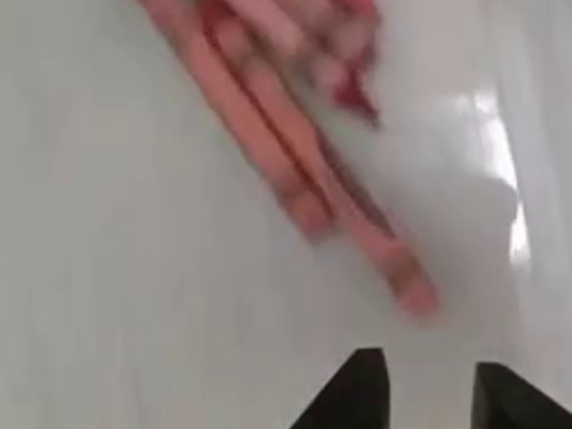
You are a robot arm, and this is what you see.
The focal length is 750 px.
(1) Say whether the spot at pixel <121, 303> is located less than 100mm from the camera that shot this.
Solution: No.
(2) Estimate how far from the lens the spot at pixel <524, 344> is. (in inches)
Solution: ~6.8in.
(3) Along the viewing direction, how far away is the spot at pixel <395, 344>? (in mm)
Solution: ~178mm.
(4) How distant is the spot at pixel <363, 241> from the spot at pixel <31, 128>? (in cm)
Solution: ~8.9cm.
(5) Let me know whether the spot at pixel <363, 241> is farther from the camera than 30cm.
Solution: No.
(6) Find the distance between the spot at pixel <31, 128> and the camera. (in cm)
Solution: ~19.7cm.
